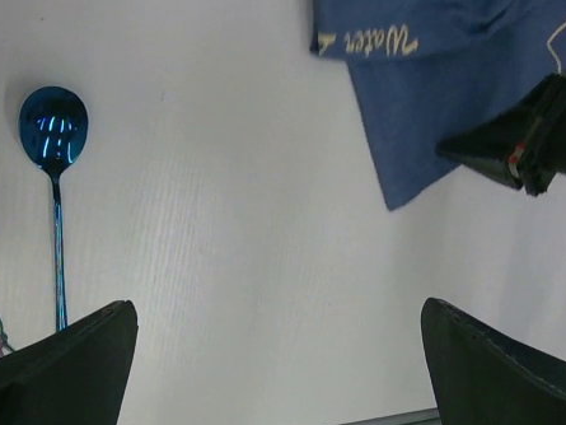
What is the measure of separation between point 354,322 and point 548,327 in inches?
15.12

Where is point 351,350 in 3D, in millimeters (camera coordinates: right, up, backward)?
(67, -136, -483)

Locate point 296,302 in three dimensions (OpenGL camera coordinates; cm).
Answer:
(1.2, -8.0, -43.7)

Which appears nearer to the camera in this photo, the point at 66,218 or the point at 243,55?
the point at 66,218

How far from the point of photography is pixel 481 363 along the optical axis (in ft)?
0.34

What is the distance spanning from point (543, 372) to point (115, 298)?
1.012 feet

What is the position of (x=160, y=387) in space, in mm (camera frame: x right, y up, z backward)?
(-94, -135, -374)

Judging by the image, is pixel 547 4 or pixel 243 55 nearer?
pixel 243 55

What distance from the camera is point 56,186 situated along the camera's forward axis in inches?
12.36

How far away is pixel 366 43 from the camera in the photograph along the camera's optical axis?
44.5 centimetres

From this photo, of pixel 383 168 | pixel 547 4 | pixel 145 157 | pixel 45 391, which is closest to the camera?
pixel 45 391

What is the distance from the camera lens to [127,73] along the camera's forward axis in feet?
1.09

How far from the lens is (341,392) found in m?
0.48

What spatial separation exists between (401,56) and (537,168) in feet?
0.52

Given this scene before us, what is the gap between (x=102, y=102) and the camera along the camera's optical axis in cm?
32.6

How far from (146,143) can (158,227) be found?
6.0cm

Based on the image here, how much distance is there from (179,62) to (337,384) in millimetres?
326

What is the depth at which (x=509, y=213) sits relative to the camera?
23.74 inches

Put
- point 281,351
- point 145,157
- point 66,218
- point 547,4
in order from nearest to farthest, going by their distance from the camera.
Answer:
point 66,218
point 145,157
point 281,351
point 547,4

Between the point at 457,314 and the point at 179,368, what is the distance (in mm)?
303

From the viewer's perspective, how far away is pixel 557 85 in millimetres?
447

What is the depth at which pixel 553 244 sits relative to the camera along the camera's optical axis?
0.68 meters
